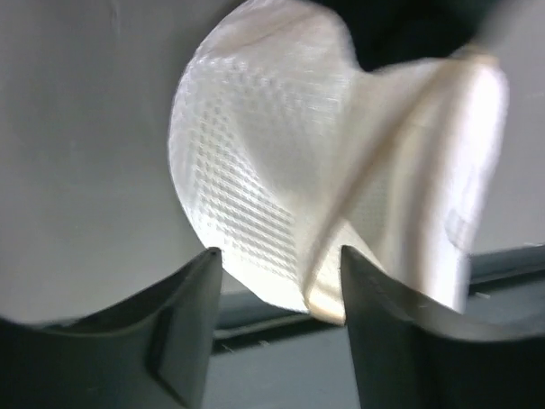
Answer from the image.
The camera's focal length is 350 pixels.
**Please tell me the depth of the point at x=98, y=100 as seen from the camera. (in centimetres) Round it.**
The depth is 14 centimetres.

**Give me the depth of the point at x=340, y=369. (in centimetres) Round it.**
The depth is 26 centimetres.

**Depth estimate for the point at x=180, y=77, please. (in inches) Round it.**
The depth is 6 inches.

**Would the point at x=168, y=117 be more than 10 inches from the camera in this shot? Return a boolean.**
false

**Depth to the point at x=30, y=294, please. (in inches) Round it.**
Estimated at 6 inches.

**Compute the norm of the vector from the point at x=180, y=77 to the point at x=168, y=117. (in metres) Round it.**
About 0.02 metres, straight-line.

